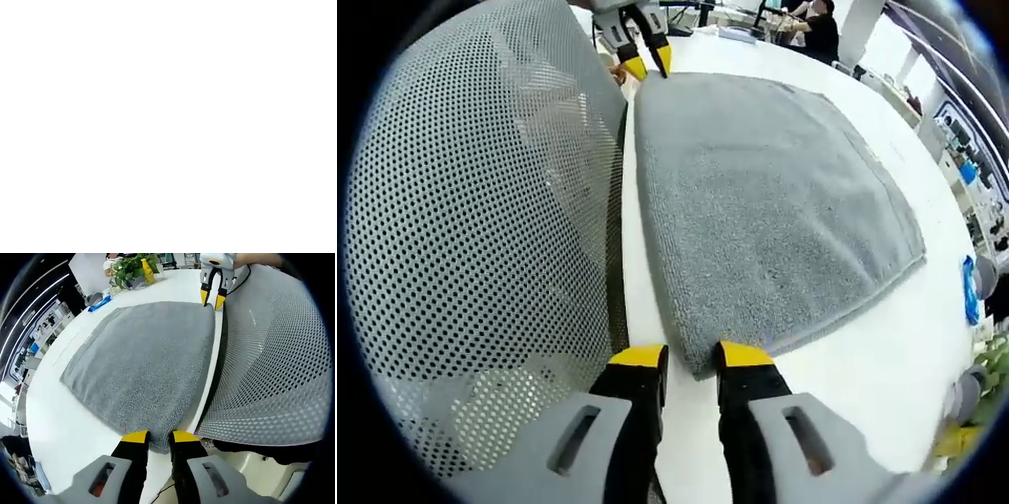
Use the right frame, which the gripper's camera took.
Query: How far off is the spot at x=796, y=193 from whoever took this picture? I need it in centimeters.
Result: 17.7 centimeters.
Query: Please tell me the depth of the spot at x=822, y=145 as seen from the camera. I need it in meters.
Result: 0.221 meters.
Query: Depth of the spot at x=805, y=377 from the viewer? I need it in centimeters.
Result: 11.8 centimeters.
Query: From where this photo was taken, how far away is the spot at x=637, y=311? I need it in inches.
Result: 5.1 inches.
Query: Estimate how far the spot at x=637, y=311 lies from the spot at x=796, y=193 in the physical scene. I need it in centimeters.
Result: 16.2 centimeters.
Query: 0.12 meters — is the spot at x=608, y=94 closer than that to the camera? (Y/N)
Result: N.
